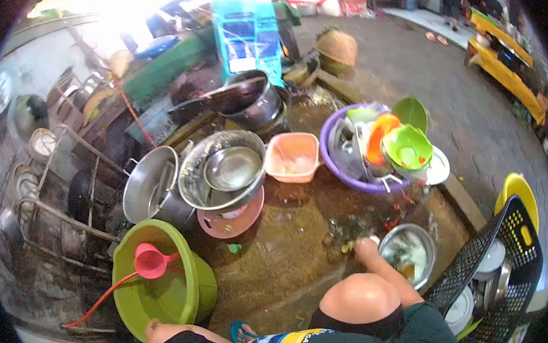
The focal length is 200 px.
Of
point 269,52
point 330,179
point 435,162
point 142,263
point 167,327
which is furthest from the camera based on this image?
point 269,52

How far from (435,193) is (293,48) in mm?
1304

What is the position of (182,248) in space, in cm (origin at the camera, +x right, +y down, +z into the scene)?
(-29.2, 24.1, 53.8)

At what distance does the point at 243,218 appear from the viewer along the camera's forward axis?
81.3cm

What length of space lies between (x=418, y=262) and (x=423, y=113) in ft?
1.81

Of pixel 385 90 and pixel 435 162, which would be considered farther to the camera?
pixel 385 90

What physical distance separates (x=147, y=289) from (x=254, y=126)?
906 millimetres

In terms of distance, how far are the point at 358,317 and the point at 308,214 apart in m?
0.57

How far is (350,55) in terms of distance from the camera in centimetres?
108.7

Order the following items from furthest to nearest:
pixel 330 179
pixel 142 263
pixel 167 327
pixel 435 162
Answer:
pixel 330 179, pixel 142 263, pixel 435 162, pixel 167 327

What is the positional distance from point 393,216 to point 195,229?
87.5 cm

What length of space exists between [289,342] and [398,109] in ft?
2.73

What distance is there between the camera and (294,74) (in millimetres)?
1155

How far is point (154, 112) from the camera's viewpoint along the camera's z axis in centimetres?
107.5

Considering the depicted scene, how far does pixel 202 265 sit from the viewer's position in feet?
2.48

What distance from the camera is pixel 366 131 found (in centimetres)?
67.9

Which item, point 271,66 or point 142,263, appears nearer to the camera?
point 142,263

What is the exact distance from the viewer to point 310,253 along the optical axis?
27.46 inches

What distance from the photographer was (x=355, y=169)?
622mm

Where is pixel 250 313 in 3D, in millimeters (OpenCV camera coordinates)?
(-93, 546, 605)

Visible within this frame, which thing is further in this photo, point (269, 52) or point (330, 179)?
point (269, 52)

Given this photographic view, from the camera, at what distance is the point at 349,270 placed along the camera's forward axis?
611 mm

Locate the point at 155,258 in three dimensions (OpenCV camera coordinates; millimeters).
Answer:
(-458, 329, 600)
